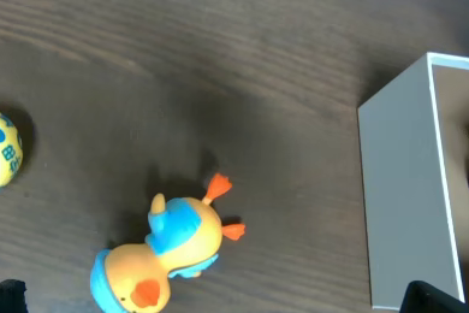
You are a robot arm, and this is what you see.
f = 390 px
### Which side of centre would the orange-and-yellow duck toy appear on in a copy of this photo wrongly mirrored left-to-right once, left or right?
right

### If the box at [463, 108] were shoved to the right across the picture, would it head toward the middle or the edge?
the edge

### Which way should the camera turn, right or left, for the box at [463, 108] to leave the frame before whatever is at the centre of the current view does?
left

